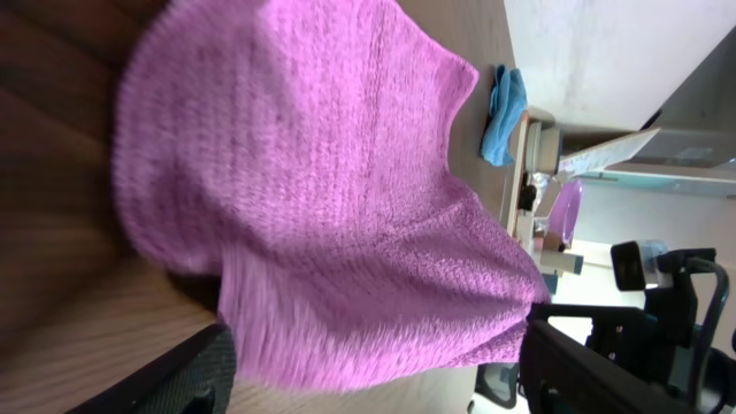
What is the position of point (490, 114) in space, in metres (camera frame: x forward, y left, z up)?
(0.597, -0.190, 0.149)

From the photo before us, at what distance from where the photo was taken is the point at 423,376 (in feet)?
1.451

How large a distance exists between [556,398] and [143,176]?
114 millimetres

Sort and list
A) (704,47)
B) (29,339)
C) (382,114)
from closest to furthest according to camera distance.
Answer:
(29,339), (382,114), (704,47)

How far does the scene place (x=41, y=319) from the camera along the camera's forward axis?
0.089 m

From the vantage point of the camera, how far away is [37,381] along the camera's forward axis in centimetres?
9.0

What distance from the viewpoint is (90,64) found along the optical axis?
90mm

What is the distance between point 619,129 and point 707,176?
1.161 meters

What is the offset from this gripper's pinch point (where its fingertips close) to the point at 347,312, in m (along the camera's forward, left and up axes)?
(0.070, 0.009, -0.012)

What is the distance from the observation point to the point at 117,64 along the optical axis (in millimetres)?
96

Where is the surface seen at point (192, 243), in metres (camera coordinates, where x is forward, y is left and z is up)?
(0.121, 0.058, -0.012)

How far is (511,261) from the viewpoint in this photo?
0.309 m

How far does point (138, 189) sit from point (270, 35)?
72 millimetres

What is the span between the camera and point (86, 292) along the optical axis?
97mm

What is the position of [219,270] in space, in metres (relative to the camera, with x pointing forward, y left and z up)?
(0.130, 0.053, -0.022)

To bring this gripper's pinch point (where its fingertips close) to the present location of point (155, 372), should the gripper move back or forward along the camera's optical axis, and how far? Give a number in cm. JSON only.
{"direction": "back", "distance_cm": 2.6}

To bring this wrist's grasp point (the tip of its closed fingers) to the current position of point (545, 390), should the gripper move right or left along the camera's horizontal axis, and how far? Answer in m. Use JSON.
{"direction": "right", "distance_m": 0.035}

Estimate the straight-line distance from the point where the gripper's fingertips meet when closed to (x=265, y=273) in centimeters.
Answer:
6.0

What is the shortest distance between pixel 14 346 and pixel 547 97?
47.00 inches

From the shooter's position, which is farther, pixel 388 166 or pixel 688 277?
pixel 688 277

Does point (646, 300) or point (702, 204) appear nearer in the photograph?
point (646, 300)

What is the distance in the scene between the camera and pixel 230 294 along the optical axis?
0.410 feet

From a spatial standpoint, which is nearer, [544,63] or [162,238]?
[162,238]

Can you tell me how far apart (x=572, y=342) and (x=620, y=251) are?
0.304 metres

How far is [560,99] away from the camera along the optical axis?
107.9 cm

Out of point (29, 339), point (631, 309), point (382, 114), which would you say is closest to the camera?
point (29, 339)

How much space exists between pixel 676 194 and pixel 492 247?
3.244m
